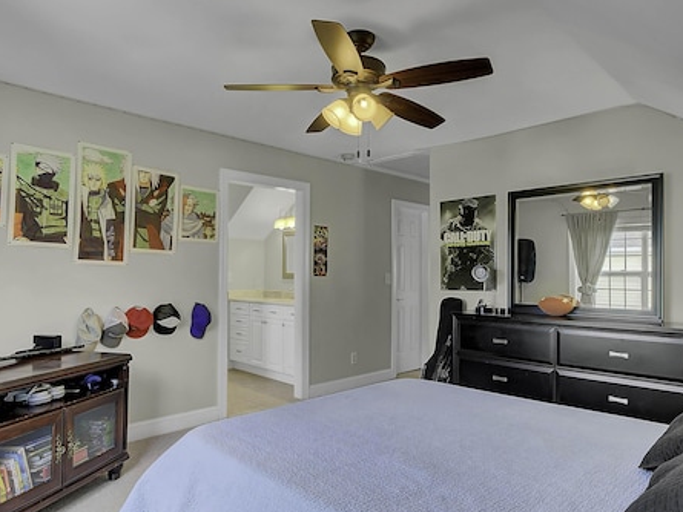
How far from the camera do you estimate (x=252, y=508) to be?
1.33m

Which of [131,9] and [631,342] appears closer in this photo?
[131,9]

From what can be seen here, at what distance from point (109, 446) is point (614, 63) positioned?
3513 millimetres

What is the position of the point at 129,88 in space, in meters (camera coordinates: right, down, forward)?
(-1.37, -1.09, 3.20)

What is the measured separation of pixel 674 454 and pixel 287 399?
12.5ft

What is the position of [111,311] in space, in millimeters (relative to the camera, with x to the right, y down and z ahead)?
(-1668, 412, 3524)

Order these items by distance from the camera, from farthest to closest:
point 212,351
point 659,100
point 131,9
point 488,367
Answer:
point 212,351
point 488,367
point 659,100
point 131,9

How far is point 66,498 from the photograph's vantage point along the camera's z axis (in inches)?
104

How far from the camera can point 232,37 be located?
2.48 m

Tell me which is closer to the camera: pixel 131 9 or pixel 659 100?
pixel 131 9

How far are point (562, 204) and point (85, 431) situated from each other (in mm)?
3500

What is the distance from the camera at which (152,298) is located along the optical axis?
3752 millimetres

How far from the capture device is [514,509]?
116 cm

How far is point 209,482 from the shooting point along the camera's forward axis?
1.52 metres

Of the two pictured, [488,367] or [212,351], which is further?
[212,351]

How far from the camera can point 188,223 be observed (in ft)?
13.0

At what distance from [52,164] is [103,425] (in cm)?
177

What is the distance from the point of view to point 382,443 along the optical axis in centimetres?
165

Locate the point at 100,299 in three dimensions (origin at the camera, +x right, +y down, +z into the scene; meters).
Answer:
(-1.73, 0.32, 3.50)

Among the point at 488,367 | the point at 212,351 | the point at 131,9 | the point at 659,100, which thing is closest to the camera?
the point at 131,9

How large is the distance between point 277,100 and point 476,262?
2101 millimetres

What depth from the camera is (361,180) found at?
5338 millimetres

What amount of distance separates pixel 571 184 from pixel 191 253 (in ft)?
9.94
